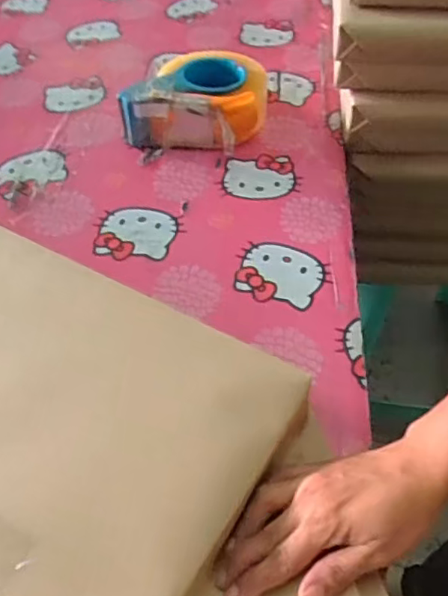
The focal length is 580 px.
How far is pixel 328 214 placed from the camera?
593 millimetres

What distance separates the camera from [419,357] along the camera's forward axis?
1.47 m

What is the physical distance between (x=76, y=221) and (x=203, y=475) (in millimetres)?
324

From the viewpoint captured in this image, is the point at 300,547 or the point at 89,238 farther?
the point at 89,238

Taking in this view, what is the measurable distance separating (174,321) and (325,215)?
0.750 ft

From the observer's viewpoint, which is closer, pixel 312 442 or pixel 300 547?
pixel 300 547

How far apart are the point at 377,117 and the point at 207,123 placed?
0.18m

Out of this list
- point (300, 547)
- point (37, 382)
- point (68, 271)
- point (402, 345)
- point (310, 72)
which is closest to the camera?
point (300, 547)

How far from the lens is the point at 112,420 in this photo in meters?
0.40

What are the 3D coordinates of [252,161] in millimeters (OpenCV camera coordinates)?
(32, -154, 654)

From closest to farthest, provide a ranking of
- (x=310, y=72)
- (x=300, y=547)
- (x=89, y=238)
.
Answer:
(x=300, y=547)
(x=89, y=238)
(x=310, y=72)

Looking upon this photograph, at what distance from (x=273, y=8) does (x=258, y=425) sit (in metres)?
0.71

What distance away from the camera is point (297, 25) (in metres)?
0.83

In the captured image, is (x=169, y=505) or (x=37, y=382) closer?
(x=169, y=505)

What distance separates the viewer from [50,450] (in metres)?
0.39

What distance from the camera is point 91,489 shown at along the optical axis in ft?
1.24

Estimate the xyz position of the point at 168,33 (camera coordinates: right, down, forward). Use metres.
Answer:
(-0.079, -0.382, 0.833)

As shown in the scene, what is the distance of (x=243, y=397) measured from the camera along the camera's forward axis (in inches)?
16.17

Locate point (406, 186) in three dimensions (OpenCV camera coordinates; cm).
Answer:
(22.0, -13.5, 69.7)

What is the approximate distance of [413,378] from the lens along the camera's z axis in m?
1.46

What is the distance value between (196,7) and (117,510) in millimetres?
781

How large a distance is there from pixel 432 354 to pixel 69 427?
4.090ft

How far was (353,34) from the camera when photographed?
0.54 meters
